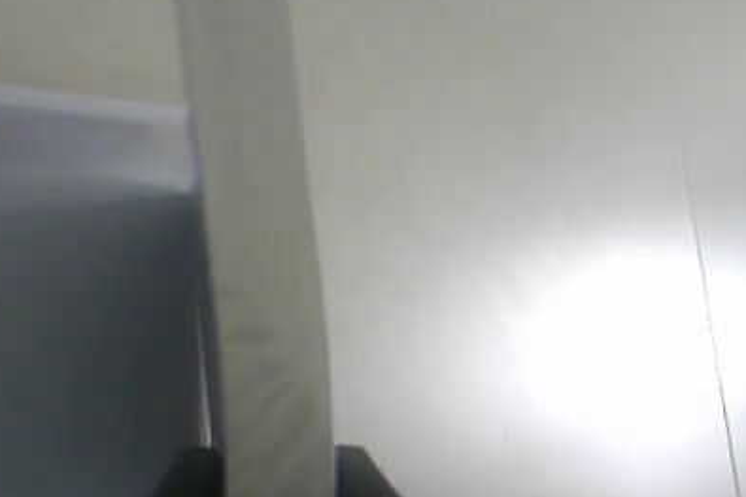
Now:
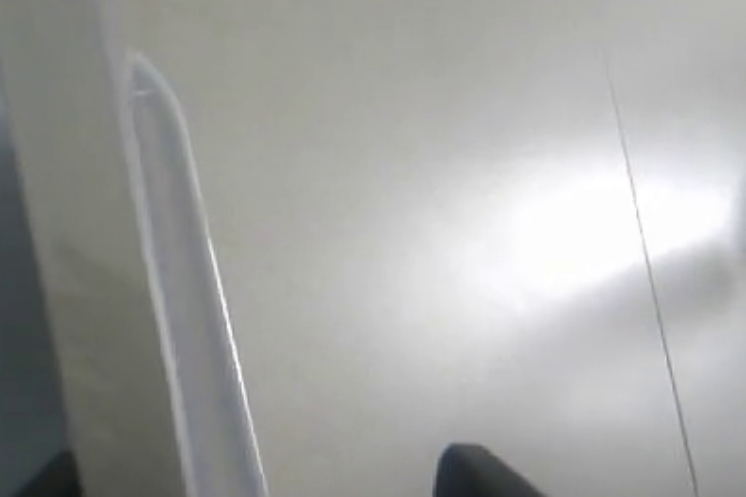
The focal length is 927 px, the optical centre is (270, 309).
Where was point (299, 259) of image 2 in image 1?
[374, 330]
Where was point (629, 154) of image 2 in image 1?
[701, 243]
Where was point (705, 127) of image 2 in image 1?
out of view
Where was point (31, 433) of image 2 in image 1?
[112, 486]
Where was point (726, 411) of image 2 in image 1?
out of view
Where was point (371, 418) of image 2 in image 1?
[434, 495]
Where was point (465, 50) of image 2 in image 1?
[544, 134]
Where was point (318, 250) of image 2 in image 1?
[393, 322]
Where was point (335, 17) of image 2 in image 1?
[422, 97]
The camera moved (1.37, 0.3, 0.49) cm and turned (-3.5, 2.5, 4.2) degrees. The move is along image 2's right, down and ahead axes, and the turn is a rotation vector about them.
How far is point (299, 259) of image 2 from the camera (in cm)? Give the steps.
Same point in image 1: (374, 330)
Lens distortion: small
With the camera's turn undone = (374, 330) rotated by (3.5, -2.5, -4.2) degrees = (332, 267)
Shift in x = 332 - 299 = 33 px
Pixels from centre = 332 - 270 = 62 px
Depth = (focal length * move right - pixels from centre * move ahead) / shift = (927 * 1.37 - 62 * 0.49) / 33 = (1269.99 - 30.38) / 33 = 1239.61 / 33 = 37.6 cm
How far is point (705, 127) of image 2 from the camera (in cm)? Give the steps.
Same point in image 1: out of view, so can't triangulate
Estimated depth ~ 78.6 cm
